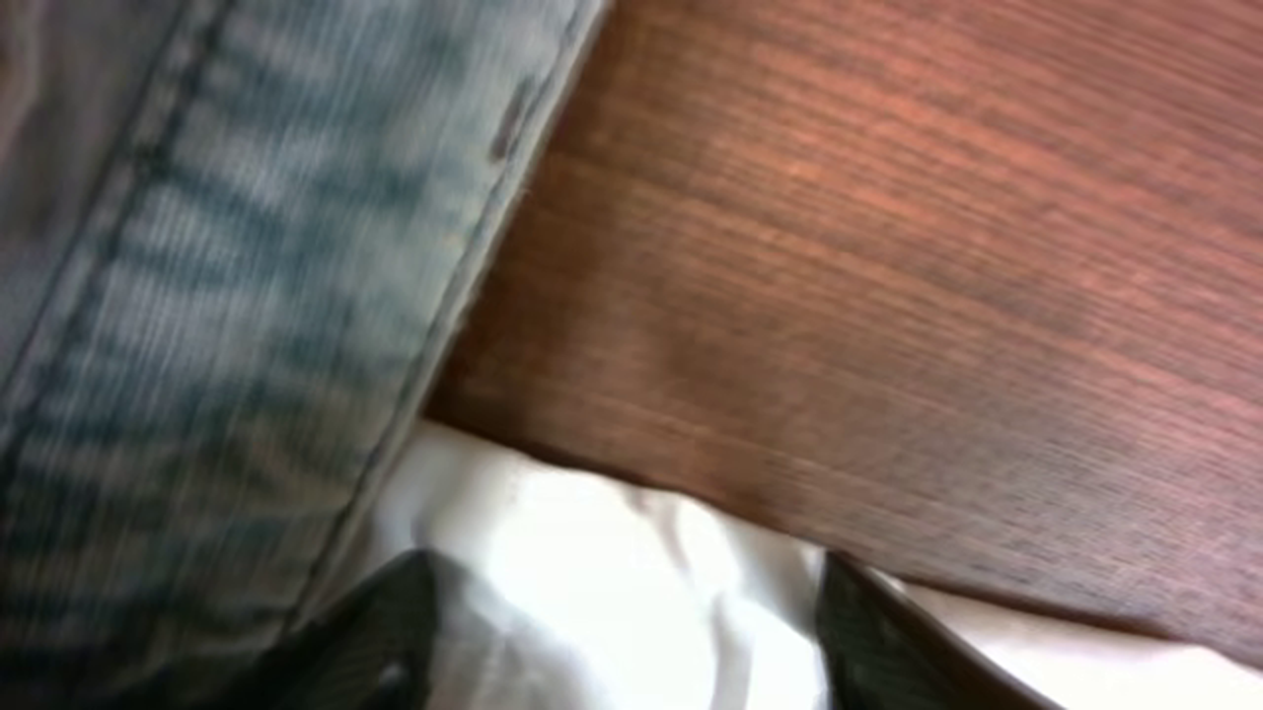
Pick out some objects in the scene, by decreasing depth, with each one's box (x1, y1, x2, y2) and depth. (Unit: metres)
- white cloth: [330, 424, 1263, 710]; 0.099 m
- blue denim fabric: [0, 0, 602, 702]; 0.071 m

